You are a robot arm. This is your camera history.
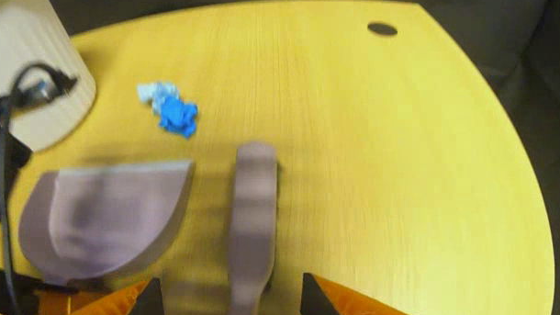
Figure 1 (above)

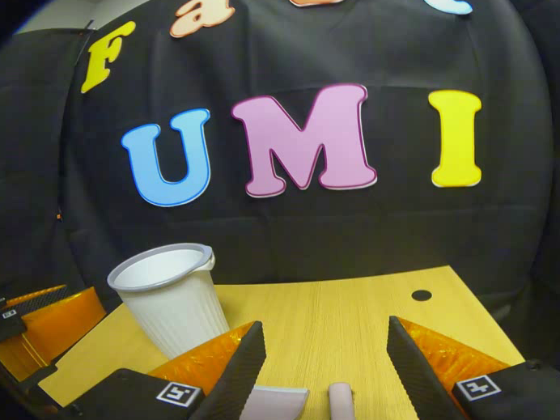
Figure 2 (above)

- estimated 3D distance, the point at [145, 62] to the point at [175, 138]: 25.5 cm.
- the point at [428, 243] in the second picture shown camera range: 46.3 cm.
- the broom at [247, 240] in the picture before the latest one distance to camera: 21.1 cm.
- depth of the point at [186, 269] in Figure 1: 24.5 cm.
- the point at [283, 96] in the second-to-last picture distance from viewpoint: 37.0 cm.
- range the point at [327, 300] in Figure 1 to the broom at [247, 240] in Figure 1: 10.1 cm.
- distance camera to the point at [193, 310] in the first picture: 22.2 cm.
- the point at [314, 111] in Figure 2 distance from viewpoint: 41.6 cm.
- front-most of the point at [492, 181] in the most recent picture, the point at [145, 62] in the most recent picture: The point at [492, 181] in the most recent picture.
